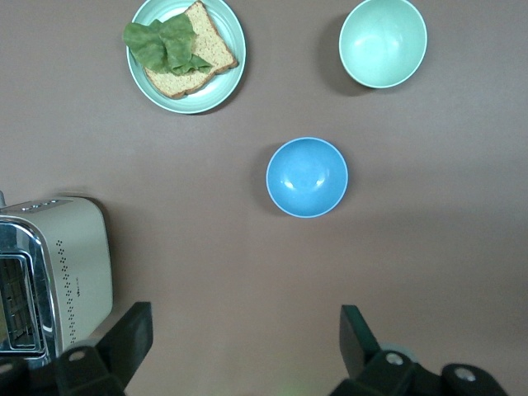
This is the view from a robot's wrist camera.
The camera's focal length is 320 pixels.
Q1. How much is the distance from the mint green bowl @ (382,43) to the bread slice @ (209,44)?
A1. ~29.1 cm

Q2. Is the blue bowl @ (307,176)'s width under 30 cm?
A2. yep

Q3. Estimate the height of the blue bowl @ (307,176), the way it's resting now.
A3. ~4.5 cm

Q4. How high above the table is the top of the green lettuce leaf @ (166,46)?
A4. ~4.0 cm

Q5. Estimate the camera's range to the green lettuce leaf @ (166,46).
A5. ~51.8 cm

